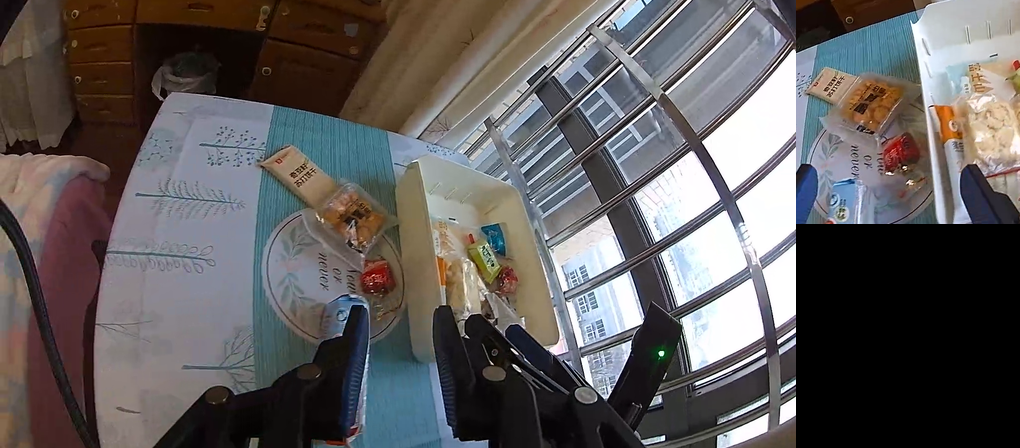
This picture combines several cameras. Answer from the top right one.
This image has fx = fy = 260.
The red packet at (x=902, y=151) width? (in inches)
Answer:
1.9 in
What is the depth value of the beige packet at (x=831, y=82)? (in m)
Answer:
0.443 m
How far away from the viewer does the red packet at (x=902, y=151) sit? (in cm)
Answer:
29.6 cm
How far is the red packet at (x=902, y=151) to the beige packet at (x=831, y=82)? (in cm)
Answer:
21.0 cm
